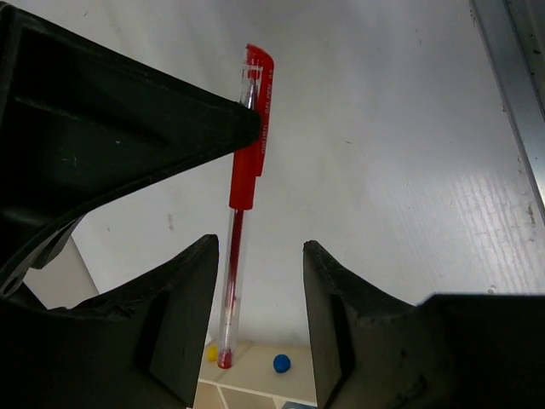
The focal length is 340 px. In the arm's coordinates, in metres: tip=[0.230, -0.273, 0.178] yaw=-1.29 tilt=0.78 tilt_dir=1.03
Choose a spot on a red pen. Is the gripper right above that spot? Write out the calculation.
Red pen: pixel (258, 70)
Spot straight below the gripper: (377, 173)
Offset right in the image: about -0.001 m
Offset up in the image: about 0.072 m
Image right, in the arm's axes = (cos(yaw), sin(yaw)) = (cos(-1.29), sin(-1.29)) = (0.277, -0.961)
Image up, in the arm's axes = (-sin(yaw), cos(yaw)) = (0.961, 0.277)
Move = offset right * image right + offset up * image up = -0.001 * (0.277, -0.961) + 0.072 * (0.961, 0.277) = (0.069, 0.021) m
Target = tip + move = (0.230, -0.273) + (0.069, 0.021) = (0.299, -0.252) m
Length of the move = sqrt(0.069^2 + 0.021^2) = 0.072 m
Lined up (within 0.02 m)? 0.072 >= 0.02, so no
